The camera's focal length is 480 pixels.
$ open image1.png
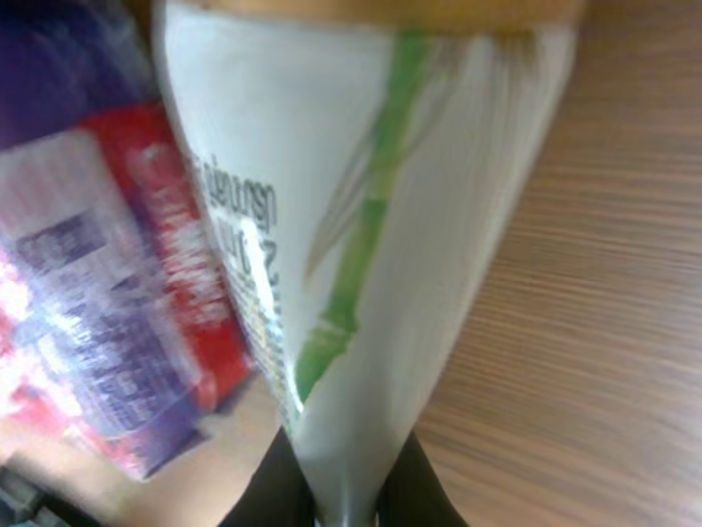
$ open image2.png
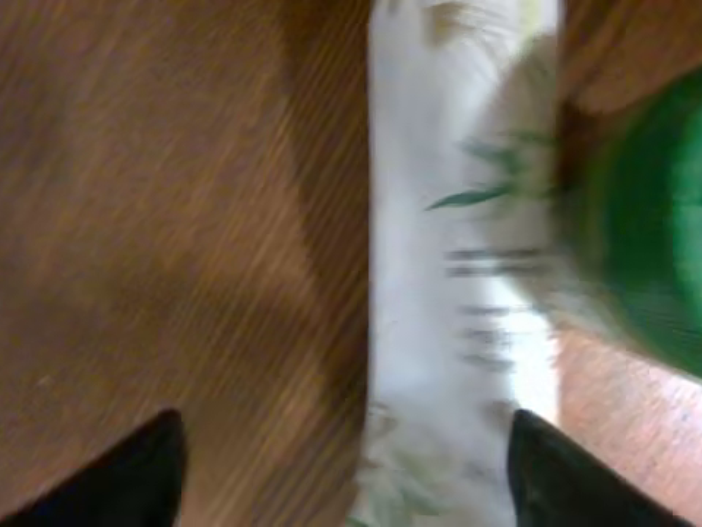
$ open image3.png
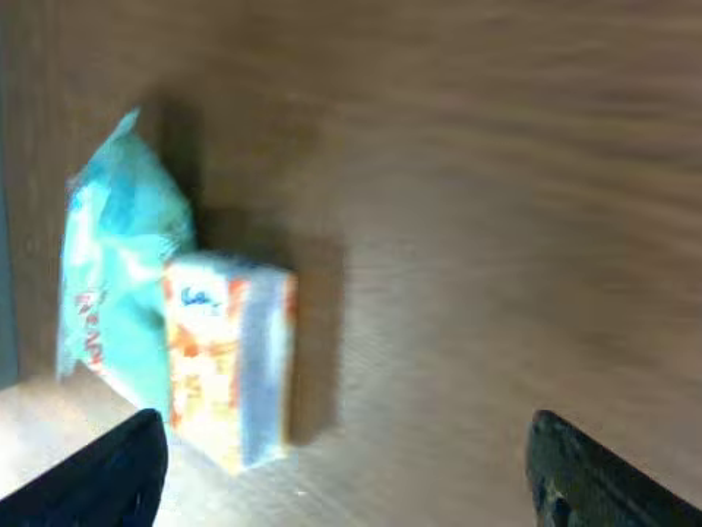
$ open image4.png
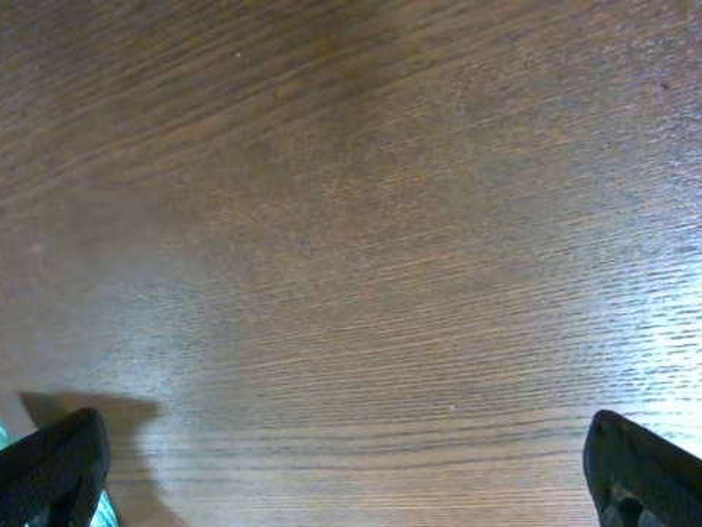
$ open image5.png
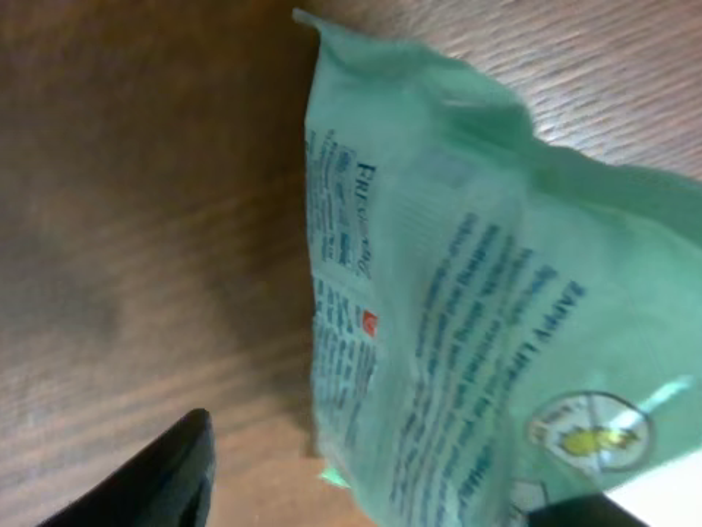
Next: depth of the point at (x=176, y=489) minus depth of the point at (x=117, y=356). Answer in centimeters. Something like -3.4 cm.
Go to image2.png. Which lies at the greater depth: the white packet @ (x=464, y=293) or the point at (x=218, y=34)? The point at (x=218, y=34) is deeper.
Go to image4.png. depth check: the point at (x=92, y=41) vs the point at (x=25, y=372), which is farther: The point at (x=25, y=372) is further.
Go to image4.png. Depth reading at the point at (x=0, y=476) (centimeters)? I'd say 6.7 cm.
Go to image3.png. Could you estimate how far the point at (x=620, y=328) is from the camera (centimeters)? Close to 11.4 cm.
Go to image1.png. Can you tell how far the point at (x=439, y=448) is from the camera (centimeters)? Somewhere near 14.7 cm.
